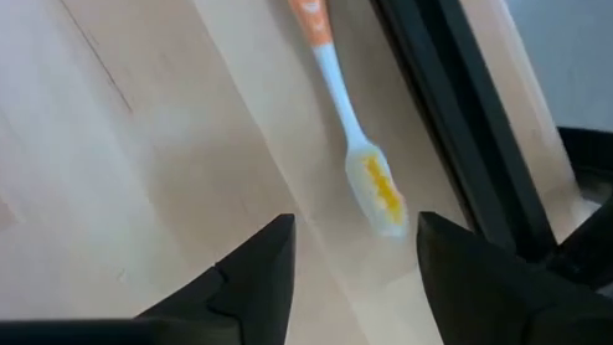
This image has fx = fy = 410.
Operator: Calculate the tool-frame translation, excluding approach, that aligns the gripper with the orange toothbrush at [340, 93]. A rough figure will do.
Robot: 0.01 m to the left; 0.03 m up
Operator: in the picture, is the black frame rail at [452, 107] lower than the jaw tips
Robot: no
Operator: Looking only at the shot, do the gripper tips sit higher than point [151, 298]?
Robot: yes
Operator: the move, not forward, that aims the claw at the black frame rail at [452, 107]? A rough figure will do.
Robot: 0.03 m to the right; 0.03 m up
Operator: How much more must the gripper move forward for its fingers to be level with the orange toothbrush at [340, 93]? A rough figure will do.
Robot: 0.05 m
